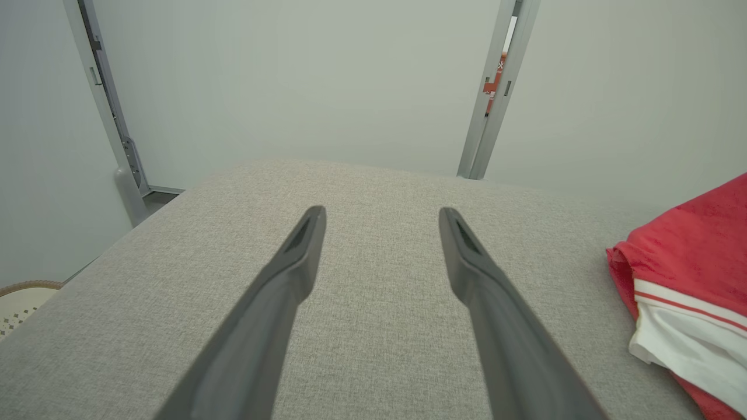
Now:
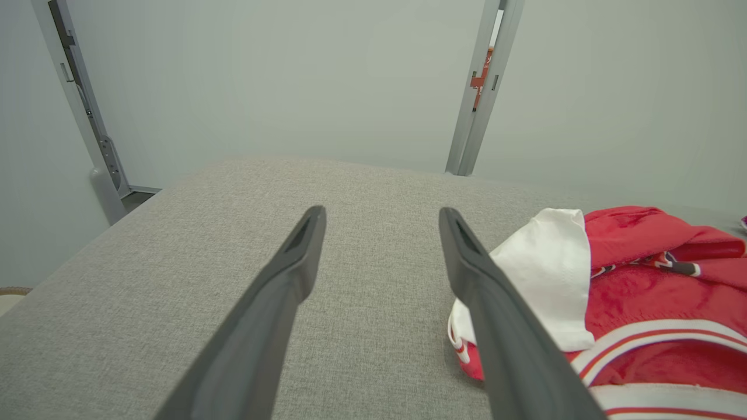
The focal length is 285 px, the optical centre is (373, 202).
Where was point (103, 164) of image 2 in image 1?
[126, 164]
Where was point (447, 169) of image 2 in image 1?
[459, 173]
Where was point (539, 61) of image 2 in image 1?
[552, 67]
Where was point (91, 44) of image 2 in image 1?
[117, 48]
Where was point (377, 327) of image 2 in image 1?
[398, 321]
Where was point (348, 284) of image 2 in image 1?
[369, 280]
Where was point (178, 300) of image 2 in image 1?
[211, 291]
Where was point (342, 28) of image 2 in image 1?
[359, 35]
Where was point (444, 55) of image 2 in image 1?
[458, 61]
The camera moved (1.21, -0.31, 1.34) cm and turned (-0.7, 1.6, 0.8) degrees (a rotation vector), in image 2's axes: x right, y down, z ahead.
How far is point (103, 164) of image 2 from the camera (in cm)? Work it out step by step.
Match in image 1: (126, 164)
Lens distortion: too large to triangulate
Depth by eye ~ 62.4 cm
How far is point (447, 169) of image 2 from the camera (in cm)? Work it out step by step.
Match in image 1: (459, 173)
Lens distortion: small
With the camera's turn undone = (459, 173) rotated by (0.7, -1.6, -0.8) degrees = (450, 169)
Shift in x = 450 - 447 = 3 px, too small to triangulate
Depth by eye ~ 78.3 cm
